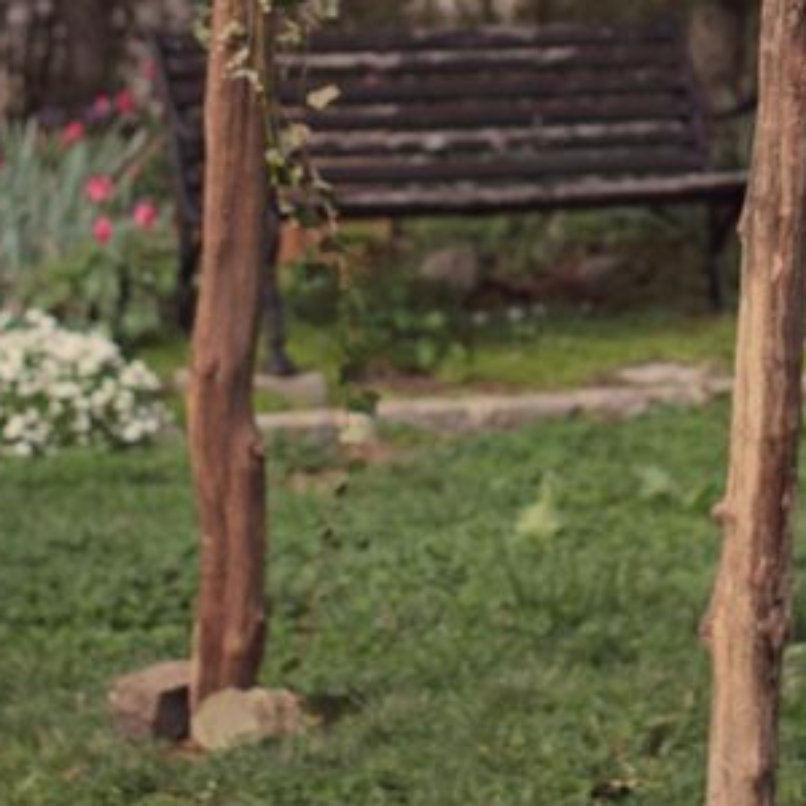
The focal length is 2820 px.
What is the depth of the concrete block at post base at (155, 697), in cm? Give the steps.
Endpoints: (172, 660), (172, 745)
Real size ~ 14.2 cm
Apparent size = 745 - 660 = 85 px
Distance = focal length * real size / apparent size = 2820 * 14.2 / 85 = 471.1 cm
